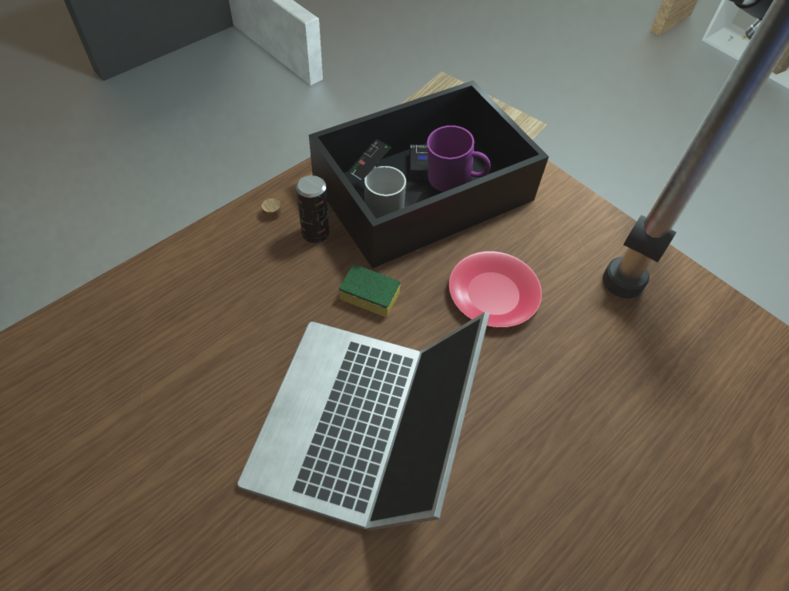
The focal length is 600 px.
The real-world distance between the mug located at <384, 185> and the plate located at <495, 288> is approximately 12.0 inches.
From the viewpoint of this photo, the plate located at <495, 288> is 43.5 inches away.
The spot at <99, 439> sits 36.2 inches from the camera.
